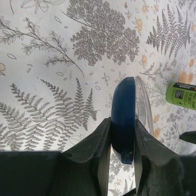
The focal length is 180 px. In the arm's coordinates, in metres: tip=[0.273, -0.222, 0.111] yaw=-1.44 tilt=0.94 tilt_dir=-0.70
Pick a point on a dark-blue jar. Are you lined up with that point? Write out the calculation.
Dark-blue jar: pixel (123, 107)
Where the gripper would land if lowered straight down: (64, 98)
Offset right in the picture ≈ -0.015 m (measured in the arm's xy plane; from this camera angle, the point appears right of the landing spot)
Offset up in the picture ≈ 0.021 m (measured in the arm's xy plane; from this camera angle, the point appears below the landing spot)
Picture right, in the arm's axes = (cos(yaw), sin(yaw)) = (cos(-1.44), sin(-1.44)) = (0.130, -0.991)
Picture up, in the arm's axes = (-sin(yaw), cos(yaw)) = (0.991, 0.130)
Move = offset right * picture right + offset up * picture up = -0.015 * (0.130, -0.991) + 0.021 * (0.991, 0.130) = (0.019, 0.018) m
Target = tip + move = (0.273, -0.222) + (0.019, 0.018) = (0.292, -0.204) m
Distance to move = sqrt(0.019^2 + 0.018^2) = 0.026 m
Lined up (within 0.02 m)? 0.026 >= 0.02, so no
